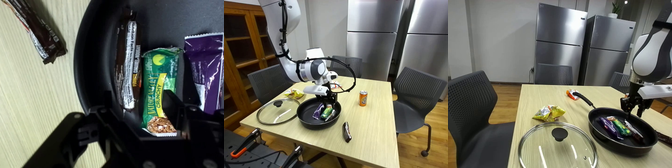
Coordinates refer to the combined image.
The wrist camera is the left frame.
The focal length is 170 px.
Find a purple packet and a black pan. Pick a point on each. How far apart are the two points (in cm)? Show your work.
Purple packet: at (208, 65), depth ≈ 19.3 cm
Black pan: at (83, 70), depth ≈ 20.2 cm
Offset in the image plane ≈ 14.3 cm
Depth offset = 20.2 − 19.3 = 0.9 cm
Straight-line distance = √(offset in the image plane² + depth offset²) = √(14.3² + 0.9²) = 14.3 cm
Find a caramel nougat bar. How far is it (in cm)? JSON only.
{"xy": [128, 65], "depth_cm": 21.3}
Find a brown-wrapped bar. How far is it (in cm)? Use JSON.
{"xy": [37, 32], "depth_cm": 21.5}
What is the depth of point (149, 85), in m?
0.22
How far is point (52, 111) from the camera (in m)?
0.30
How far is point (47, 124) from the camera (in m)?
0.32
